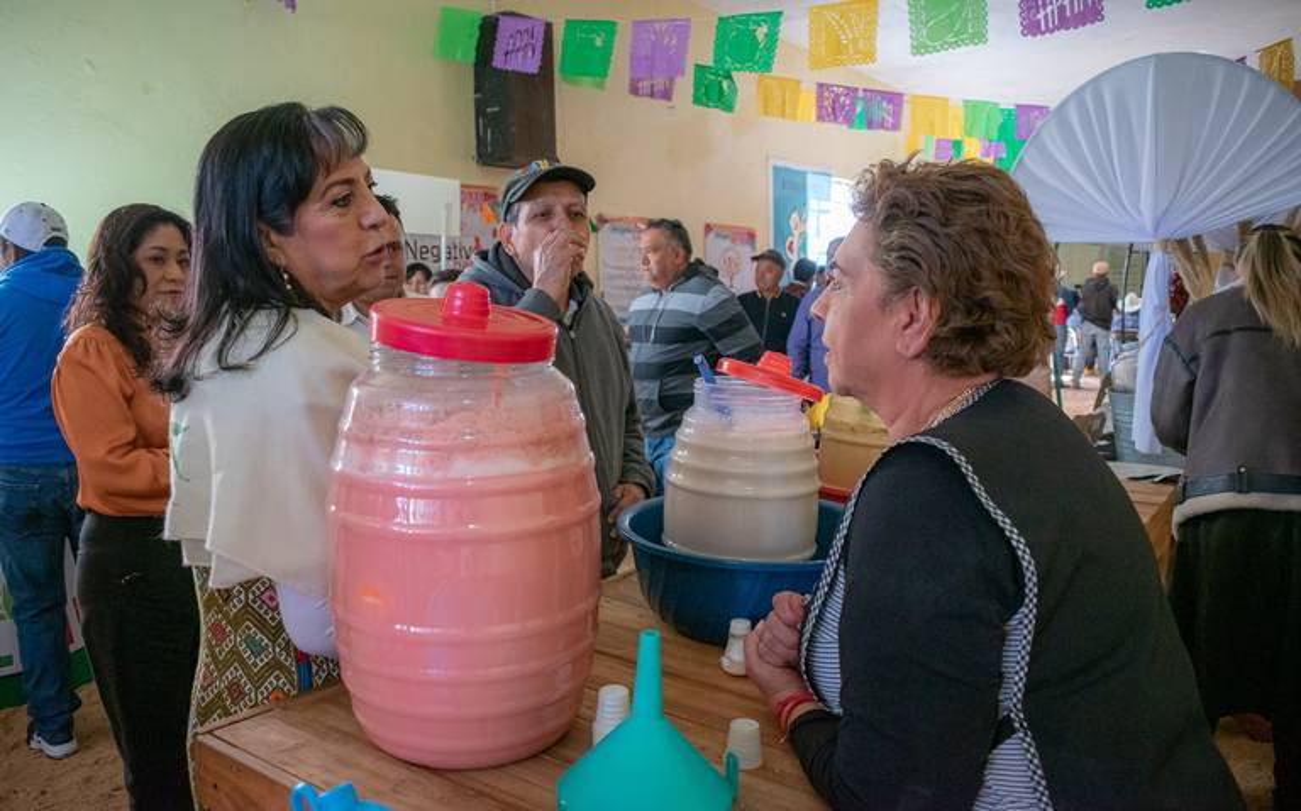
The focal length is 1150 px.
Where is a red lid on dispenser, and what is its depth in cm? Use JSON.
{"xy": [463, 327], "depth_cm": 112.4}
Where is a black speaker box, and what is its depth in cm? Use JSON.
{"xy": [512, 105], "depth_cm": 488.3}
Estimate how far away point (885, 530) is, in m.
1.16
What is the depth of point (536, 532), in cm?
114.8
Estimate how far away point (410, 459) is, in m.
1.13
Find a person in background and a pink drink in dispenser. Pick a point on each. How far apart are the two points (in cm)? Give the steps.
Person in background: at (266, 393), depth: about 129.1 cm
Pink drink in dispenser: at (463, 534), depth: about 111.5 cm
Offset across the image: about 28.4 cm
Depth offset = 129.1 - 111.5 = 17.6 cm
Total distance = sqrt(offset across the image^2 + depth offset^2) = sqrt(28.4^2 + 17.6^2) = 33.4 cm
